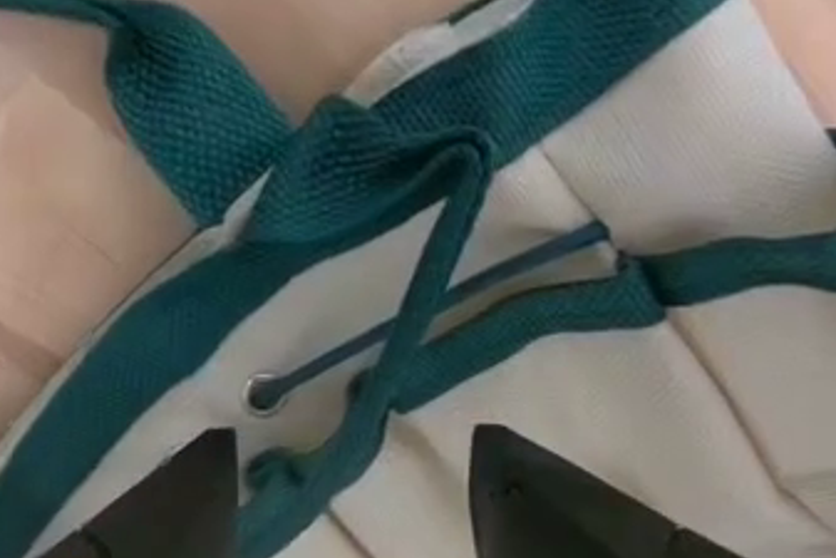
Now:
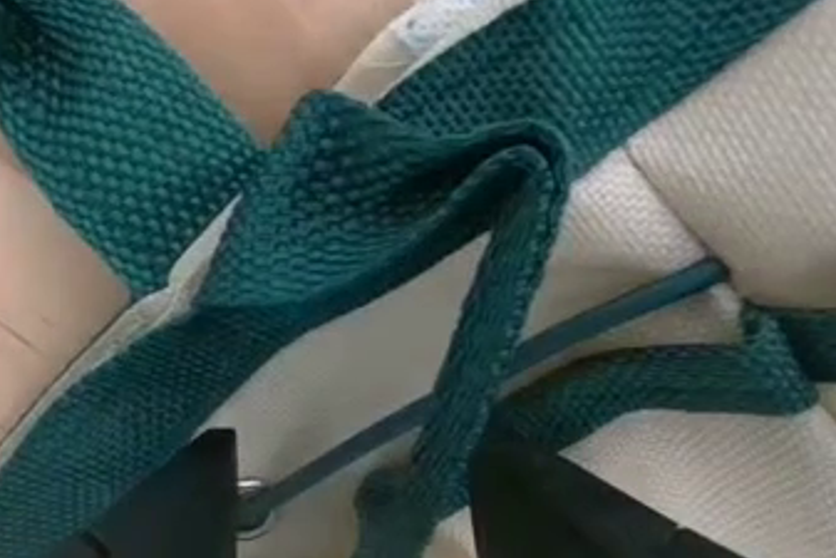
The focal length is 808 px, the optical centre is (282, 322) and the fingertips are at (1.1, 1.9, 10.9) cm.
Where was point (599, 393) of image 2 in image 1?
[520, 320]
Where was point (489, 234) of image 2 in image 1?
[445, 200]
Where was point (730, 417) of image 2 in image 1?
[609, 334]
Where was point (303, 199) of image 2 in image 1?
[319, 170]
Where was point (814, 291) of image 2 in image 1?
[662, 242]
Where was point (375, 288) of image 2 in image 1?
[365, 235]
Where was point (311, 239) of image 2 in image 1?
[322, 198]
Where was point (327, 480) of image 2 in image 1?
[324, 374]
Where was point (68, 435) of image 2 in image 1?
[136, 332]
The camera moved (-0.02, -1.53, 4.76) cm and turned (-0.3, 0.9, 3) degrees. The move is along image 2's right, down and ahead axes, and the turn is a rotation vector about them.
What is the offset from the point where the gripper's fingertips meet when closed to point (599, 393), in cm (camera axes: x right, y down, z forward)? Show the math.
Match in image 1: (520, 320)
Lens distortion: small
With the camera's turn undone = (520, 320) rotated by (0.3, -0.9, -3) degrees = (506, 304)
Parallax in x = 506 - 599 = -93 px
Pixels from centre = 506 - 282 = 224 px
Depth = (focal length * move right - pixels from centre * move ahead) / parallax = (808 * (-0.02) - 224 * 4.76) / (-93) = (-16.16 - 1066.24) / (-93) = -1082.4 / (-93) = 11.6 cm
Right of the camera = (x - centre x) * depth / focal length = (599 - 282) * 11.6 / 808 = 4.6 cm
Down from the camera = (y - centre y) * depth / focal length = (393 - 322) * 11.6 / 808 = 1.0 cm
Offset = (right, down, depth) - fingertips = (4.6, 1.0, 11.6) - (1.1, 1.9, 10.9) = (3.5, -0.9, 0.7) cm
Between the fingers? maybe
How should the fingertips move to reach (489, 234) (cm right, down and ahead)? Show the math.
Match in image 1: (445, 200)
Lens distortion: small
With the camera's turn undone = (445, 200) rotated by (0.3, -0.9, -3) degrees = (425, 188)
Parallax in x = 425 - 489 = -64 px
Pixels from centre = 425 - 282 = 143 px
Depth = (focal length * move right - pixels from centre * move ahead) / parallax = (808 * (-0.02) - 143 * 4.76) / (-64) = (-16.16 - 680.68) / (-64) = -696.84 / (-64) = 10.9 cm
Right of the camera = (x - centre x) * depth / focal length = (489 - 282) * 10.9 / 808 = 2.8 cm
Down from the camera = (y - centre y) * depth / focal length = (234 - 322) * 10.9 / 808 = -1.2 cm
Offset = (right, down, depth) - fingertips = (2.8, -1.2, 10.9) - (1.1, 1.9, 10.9) = (1.7, -3.1, 0.0) cm
Between the fingers? no
